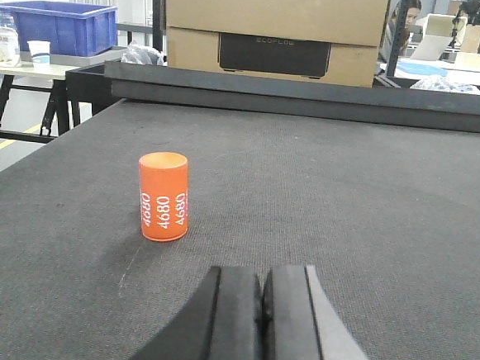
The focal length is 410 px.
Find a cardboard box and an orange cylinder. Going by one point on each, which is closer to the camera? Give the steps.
Cardboard box: at (277, 33), depth ≈ 86.9 cm
Orange cylinder: at (163, 196), depth ≈ 39.0 cm
Depths: 39.0 < 86.9
Answer: orange cylinder
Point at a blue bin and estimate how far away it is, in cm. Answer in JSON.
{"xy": [59, 28], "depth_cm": 142.2}
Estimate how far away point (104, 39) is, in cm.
165.9
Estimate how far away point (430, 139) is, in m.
0.84
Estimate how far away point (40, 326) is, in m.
0.30
